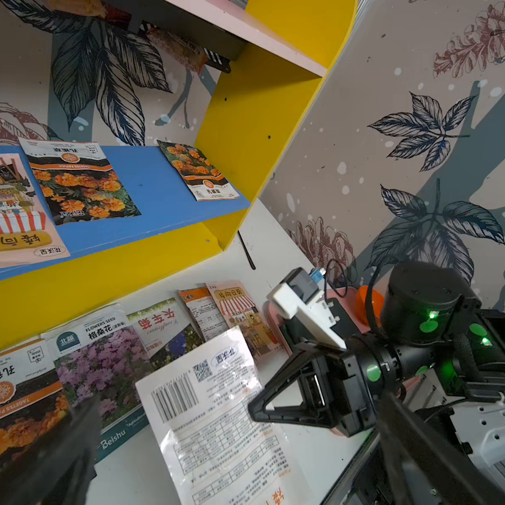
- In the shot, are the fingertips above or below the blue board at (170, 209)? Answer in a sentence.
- The fingertips appear below the blue board at (170, 209) in the shot.
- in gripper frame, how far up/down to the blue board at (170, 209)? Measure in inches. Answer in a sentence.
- The up/down move of the end effector in its own frame that lines it up with the blue board at (170, 209) is 2.8 inches down.
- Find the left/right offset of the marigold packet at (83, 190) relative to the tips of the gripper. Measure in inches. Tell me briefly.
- Estimate: 8.6 inches to the left.
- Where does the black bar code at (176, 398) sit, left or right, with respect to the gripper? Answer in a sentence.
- That's left.
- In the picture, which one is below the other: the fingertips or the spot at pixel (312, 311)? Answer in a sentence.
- In the picture, the fingertips are below the spot at pixel (312, 311).
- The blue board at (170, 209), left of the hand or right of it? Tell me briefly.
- Looks like left.
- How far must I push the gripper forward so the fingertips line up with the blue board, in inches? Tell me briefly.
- Estimated 14.9 inches.
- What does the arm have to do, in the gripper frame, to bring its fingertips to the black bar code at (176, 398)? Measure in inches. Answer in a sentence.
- Move 2.4 inches to the left, 6.0 inches down and 4.6 inches forward.
